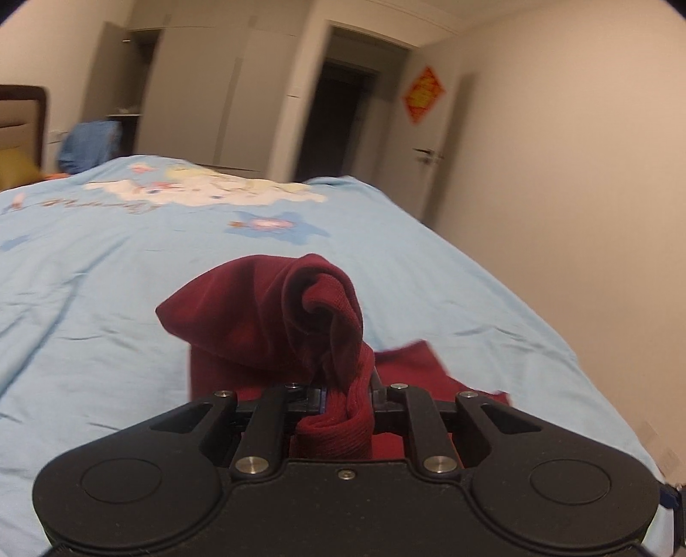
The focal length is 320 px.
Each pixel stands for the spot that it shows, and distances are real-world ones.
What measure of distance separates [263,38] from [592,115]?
2.658 m

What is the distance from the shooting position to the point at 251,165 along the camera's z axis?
265.6 cm

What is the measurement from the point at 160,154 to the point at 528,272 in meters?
3.099

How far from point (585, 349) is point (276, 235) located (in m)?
1.502

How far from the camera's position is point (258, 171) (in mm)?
2699

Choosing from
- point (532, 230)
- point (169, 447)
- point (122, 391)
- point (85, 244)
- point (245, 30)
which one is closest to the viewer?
point (169, 447)

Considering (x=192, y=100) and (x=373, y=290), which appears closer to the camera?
(x=373, y=290)

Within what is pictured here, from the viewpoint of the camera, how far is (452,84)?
76.42 inches

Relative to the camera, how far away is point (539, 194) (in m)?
1.652

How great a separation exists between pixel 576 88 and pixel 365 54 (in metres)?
2.943

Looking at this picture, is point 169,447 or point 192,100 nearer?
point 169,447

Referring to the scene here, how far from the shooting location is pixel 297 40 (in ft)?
7.219

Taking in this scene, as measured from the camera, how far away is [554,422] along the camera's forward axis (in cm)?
34.4

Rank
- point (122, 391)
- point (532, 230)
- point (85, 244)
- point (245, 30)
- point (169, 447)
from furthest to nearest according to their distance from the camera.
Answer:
point (245, 30)
point (532, 230)
point (85, 244)
point (122, 391)
point (169, 447)

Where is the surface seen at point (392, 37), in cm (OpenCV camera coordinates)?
(39.4, -247.5, 231.2)

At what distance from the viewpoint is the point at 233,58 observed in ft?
7.000

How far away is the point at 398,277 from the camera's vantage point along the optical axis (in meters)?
0.663

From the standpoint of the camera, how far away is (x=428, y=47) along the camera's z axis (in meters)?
2.159

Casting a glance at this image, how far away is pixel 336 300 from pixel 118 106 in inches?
146.98

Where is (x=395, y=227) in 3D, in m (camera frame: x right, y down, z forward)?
(0.140, -0.220, 0.989)

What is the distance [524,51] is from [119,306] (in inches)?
107.40

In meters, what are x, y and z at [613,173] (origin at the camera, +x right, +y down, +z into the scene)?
(1.321, -0.627, 1.125)

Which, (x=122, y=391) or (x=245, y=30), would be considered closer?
(x=122, y=391)
